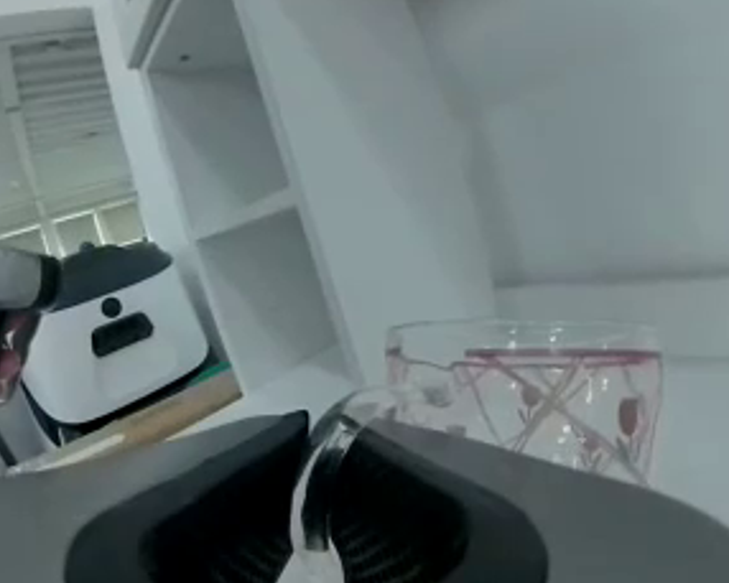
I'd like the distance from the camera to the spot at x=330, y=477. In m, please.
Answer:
The camera is 0.106 m from the spot at x=330, y=477.
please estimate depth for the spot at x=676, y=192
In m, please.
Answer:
Roughly 0.296 m.
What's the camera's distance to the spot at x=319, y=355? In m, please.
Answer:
Depth: 0.594 m.
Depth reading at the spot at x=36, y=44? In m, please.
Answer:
Roughly 1.432 m.
